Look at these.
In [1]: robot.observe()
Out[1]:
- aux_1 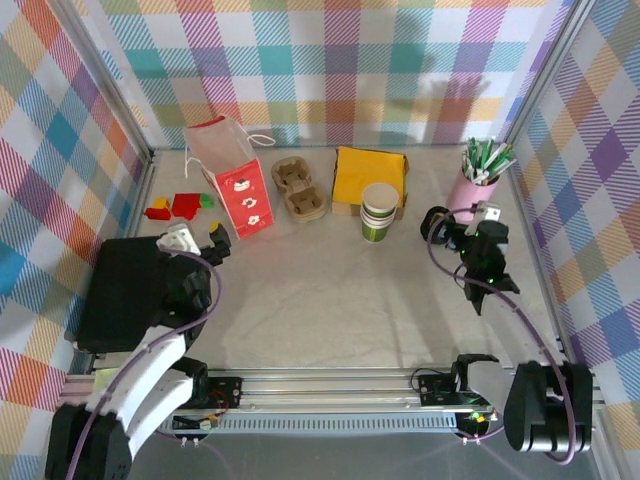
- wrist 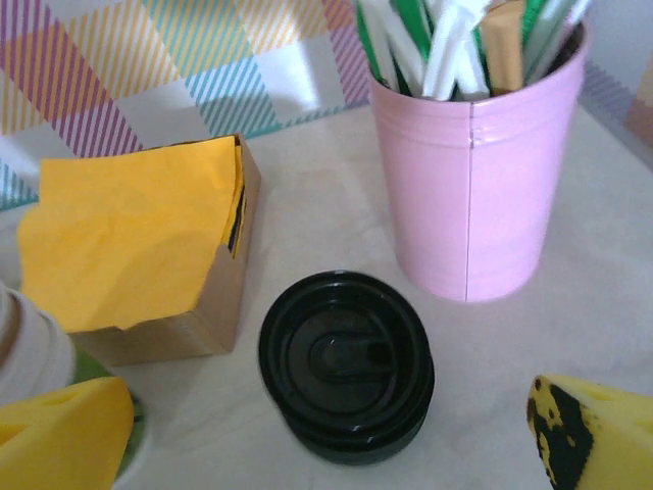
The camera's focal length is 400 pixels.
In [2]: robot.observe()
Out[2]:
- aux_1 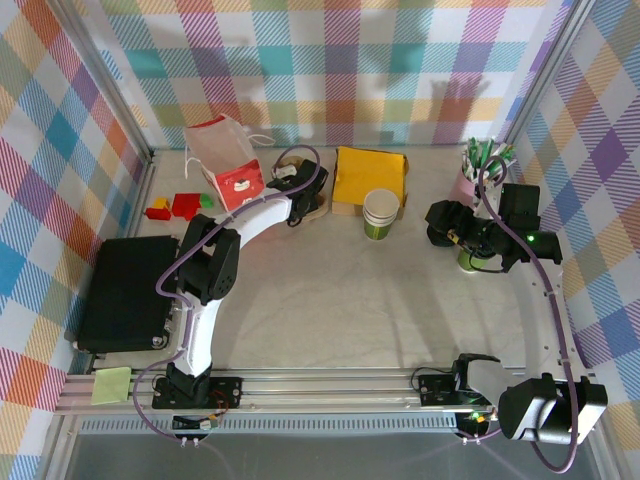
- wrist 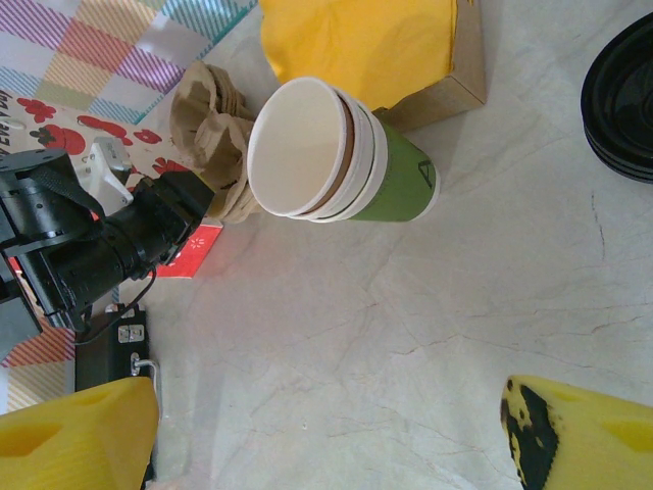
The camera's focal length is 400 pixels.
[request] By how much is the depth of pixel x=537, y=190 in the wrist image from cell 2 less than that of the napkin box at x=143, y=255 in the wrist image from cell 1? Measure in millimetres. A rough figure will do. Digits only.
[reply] 56
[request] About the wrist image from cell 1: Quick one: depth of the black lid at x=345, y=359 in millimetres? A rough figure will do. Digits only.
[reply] 227
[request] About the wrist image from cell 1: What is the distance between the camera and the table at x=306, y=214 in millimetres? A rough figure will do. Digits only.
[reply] 375
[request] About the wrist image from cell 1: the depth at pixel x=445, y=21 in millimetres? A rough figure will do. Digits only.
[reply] 138
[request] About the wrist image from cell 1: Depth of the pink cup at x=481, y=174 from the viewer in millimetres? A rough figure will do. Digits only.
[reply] 193
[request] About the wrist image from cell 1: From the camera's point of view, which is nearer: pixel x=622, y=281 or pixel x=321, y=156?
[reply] pixel x=622, y=281
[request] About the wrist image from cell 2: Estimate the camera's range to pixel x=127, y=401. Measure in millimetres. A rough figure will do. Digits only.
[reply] 81
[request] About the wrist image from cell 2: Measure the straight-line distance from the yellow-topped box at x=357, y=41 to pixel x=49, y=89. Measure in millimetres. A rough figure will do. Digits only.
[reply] 640
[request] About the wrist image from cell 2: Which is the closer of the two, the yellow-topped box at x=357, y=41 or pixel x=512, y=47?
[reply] pixel x=512, y=47
